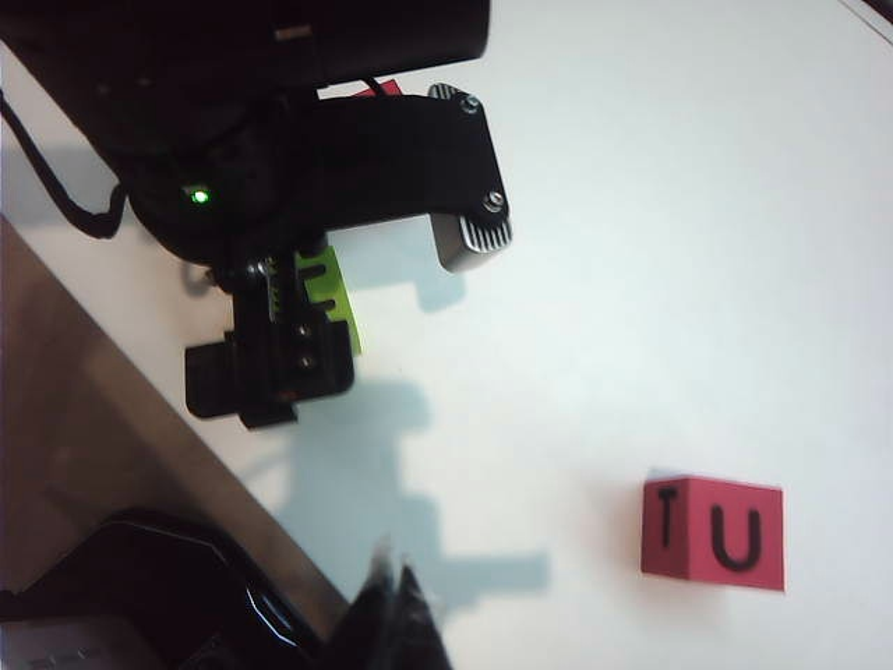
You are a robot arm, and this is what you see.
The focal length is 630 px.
If the pinkish-red block at x=708, y=529 tows the lime green block at x=327, y=286 behind it, which way is the pair heading in the image, right or left? Return JSON.
=> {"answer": "right"}
If the image is given a quarter turn clockwise, would the lime green block at x=327, y=286 end up above or below the pinkish-red block at x=708, y=529? Return JSON.
=> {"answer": "above"}
Turn the image upside down: which of the lime green block at x=327, y=286 or the pinkish-red block at x=708, y=529 would now appear lower? Return JSON.
=> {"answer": "the lime green block"}
